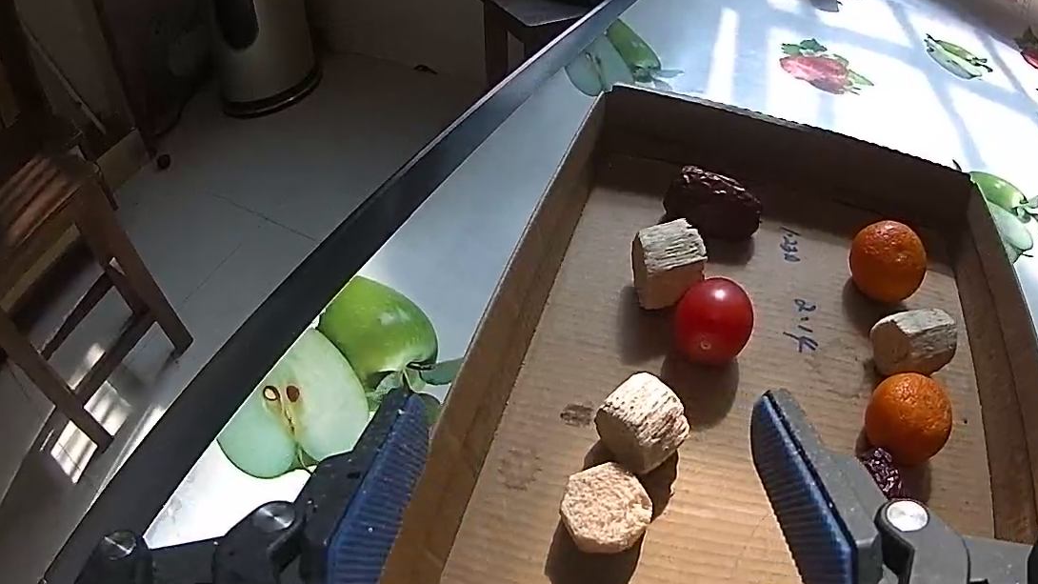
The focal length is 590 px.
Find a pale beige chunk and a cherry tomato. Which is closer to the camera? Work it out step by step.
Pale beige chunk: at (606, 506), depth ≈ 15.7 cm
Cherry tomato: at (712, 316), depth ≈ 19.7 cm
Comparison: 15.7 < 19.7
Answer: pale beige chunk
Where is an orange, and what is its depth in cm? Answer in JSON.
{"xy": [908, 415], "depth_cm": 17.1}
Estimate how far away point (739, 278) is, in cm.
24.4
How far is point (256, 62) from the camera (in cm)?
154.0
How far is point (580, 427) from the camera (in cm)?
19.3
